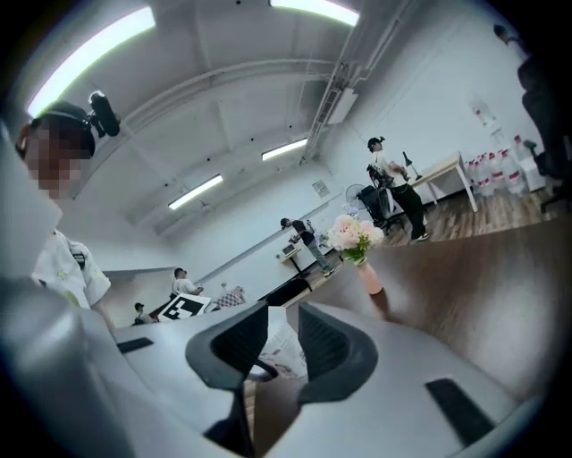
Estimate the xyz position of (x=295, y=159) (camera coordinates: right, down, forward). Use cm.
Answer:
(28.2, -227.3, 383.8)

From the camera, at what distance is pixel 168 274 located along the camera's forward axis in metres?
2.878

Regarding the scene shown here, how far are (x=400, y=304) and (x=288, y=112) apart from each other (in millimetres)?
3468

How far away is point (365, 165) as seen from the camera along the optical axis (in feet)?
9.516

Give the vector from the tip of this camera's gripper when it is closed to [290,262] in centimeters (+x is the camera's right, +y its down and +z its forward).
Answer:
(11.4, 74.7, 360.7)

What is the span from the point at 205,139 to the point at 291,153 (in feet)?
7.832

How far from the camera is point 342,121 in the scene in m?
2.677

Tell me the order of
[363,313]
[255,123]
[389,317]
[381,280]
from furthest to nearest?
[255,123] > [381,280] > [363,313] > [389,317]

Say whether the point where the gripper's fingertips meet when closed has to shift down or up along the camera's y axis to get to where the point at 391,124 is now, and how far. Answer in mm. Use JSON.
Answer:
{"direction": "up", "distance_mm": 2193}

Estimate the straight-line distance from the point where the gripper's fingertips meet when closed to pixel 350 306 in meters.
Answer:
0.468

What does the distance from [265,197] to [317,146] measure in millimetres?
2315

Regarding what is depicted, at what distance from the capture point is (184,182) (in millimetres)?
2388

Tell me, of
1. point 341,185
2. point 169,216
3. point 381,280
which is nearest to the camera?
point 381,280

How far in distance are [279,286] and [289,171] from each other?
3456mm

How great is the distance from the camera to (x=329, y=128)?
3.085 metres

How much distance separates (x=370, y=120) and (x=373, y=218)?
7.315ft

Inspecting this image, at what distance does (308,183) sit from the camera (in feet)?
13.325

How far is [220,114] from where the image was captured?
161.2cm

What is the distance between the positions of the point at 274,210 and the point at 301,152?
1.913 m

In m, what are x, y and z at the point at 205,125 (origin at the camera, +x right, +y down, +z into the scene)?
(-1.334, -1.781, 1.678)

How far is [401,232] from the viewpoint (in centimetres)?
210.2

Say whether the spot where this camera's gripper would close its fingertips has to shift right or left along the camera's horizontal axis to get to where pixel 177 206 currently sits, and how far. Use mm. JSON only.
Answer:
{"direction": "left", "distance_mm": 2080}

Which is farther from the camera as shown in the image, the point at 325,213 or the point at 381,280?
the point at 325,213

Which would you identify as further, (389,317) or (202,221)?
(202,221)

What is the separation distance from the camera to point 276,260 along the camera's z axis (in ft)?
12.028

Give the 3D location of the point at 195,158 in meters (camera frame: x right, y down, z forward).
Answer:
(-1.752, -1.448, 2.126)

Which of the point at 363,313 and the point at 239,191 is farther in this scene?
the point at 239,191
